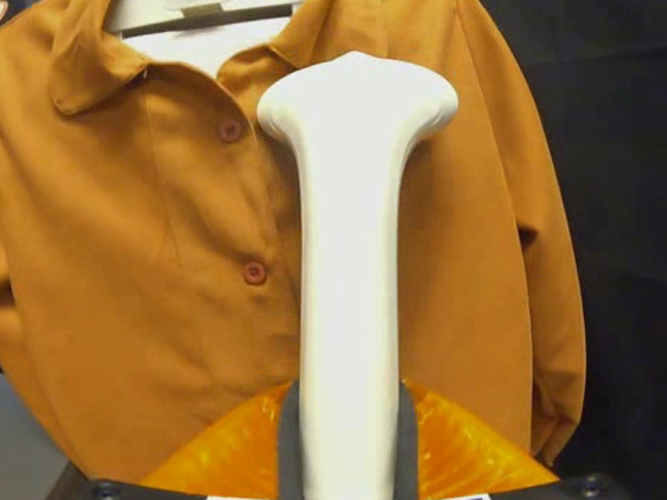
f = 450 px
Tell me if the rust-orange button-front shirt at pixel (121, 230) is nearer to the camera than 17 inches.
yep
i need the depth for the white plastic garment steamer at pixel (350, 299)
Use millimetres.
It's roughly 130 millimetres from the lens.
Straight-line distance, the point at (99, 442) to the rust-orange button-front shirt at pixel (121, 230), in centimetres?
Approximately 18.0 centimetres.
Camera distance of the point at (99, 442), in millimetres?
It's about 270 millimetres away.
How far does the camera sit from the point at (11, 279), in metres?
Close to 0.262 metres.
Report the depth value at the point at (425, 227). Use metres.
Looks like 0.293 metres.
